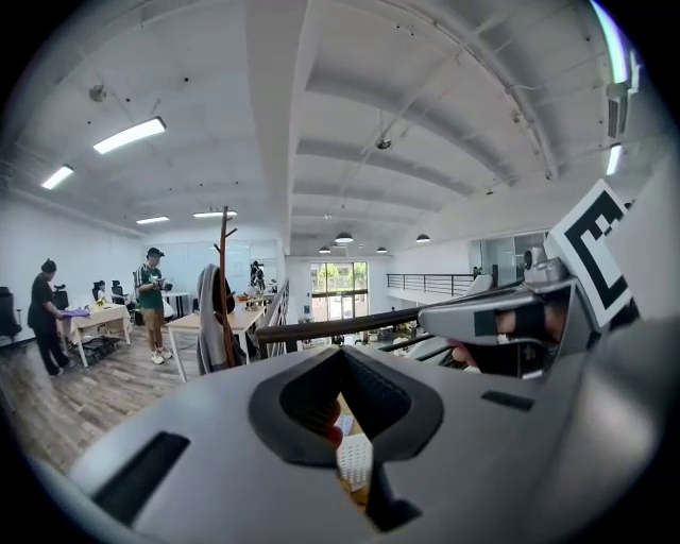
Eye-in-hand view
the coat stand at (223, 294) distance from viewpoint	32.8 inches
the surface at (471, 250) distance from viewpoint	202.7 inches
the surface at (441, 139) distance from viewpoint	80.2 inches
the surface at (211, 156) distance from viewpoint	88.7 inches
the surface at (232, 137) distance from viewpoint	77.4 inches
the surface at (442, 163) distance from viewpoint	119.0 inches
